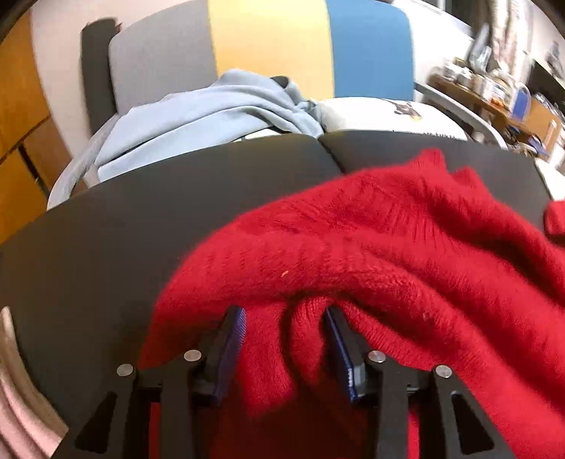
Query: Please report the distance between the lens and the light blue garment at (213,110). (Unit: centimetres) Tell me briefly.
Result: Roughly 48.3 centimetres.
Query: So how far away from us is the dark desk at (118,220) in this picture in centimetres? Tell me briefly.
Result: Around 21.2 centimetres.
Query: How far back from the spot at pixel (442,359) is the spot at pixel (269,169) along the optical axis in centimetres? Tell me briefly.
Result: 15.8 centimetres.
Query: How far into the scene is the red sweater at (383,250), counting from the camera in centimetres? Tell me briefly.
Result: It's 12.4 centimetres away.
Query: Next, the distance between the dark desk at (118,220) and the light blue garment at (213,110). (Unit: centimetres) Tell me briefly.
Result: roughly 38.2 centimetres
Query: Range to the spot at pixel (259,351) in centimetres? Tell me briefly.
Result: Estimated at 10.0 centimetres.
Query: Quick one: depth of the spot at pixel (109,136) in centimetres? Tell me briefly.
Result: That's 47.5 centimetres.
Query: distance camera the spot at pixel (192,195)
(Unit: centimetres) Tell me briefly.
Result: 22.5 centimetres.
